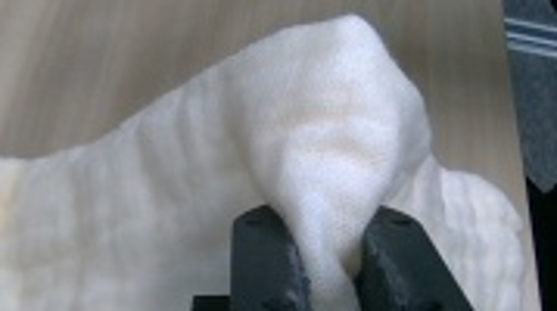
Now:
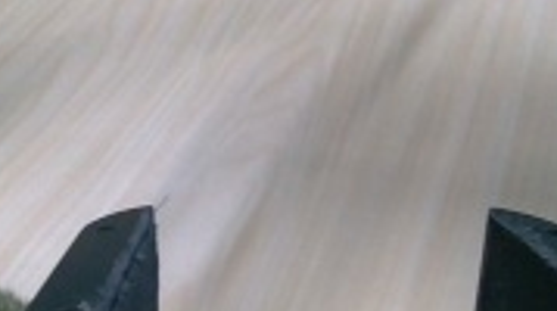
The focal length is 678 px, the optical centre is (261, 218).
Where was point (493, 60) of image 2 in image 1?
hidden
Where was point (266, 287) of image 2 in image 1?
out of view
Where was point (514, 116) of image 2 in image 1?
hidden
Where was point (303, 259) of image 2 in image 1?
out of view
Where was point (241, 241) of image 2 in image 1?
out of view
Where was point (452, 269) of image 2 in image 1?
out of view
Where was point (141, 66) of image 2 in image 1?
out of view
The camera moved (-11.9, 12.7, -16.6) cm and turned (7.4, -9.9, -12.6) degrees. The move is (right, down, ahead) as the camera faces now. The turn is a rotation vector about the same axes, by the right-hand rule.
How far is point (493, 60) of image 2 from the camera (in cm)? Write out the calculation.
Same point in image 1: hidden, so can't triangulate
Depth ~ 44.9 cm
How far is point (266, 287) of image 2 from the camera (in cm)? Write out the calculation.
Same point in image 1: out of view, so can't triangulate
Depth ~ 32.6 cm
